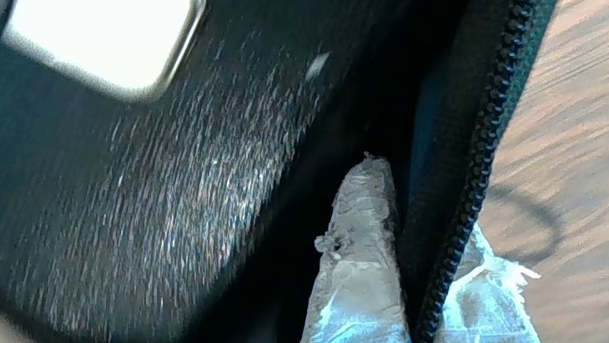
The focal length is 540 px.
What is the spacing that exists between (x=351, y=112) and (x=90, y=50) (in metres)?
0.137

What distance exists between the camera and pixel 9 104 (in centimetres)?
30.8

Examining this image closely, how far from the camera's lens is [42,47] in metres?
0.291

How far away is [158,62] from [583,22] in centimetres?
22.5

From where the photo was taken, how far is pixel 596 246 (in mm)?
343

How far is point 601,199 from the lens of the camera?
1.072 ft

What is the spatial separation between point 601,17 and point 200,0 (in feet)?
0.682

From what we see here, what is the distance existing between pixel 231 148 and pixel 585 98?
0.204 meters

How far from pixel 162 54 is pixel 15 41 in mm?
74

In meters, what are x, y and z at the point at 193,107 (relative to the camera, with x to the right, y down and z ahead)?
(-0.059, -0.034, 0.298)

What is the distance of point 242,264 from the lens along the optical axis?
345mm

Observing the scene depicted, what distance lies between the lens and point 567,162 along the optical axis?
317 mm

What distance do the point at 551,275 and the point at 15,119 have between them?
347mm

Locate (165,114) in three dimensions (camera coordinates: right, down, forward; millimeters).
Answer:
(-75, -30, 302)

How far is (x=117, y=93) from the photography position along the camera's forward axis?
11.78 inches

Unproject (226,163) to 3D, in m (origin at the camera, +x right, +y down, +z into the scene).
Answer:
(-0.044, -0.004, 0.311)

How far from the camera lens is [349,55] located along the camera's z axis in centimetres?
27.5

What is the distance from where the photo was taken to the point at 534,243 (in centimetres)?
34.4
